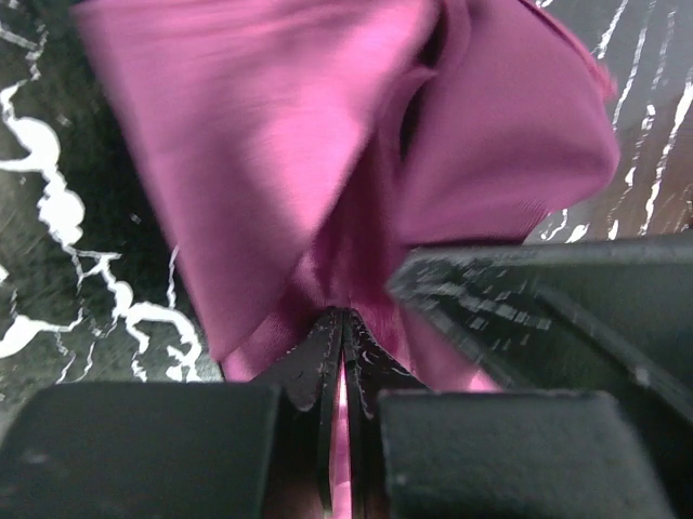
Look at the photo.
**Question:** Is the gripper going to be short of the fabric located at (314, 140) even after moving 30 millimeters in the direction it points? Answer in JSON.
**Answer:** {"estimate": false}

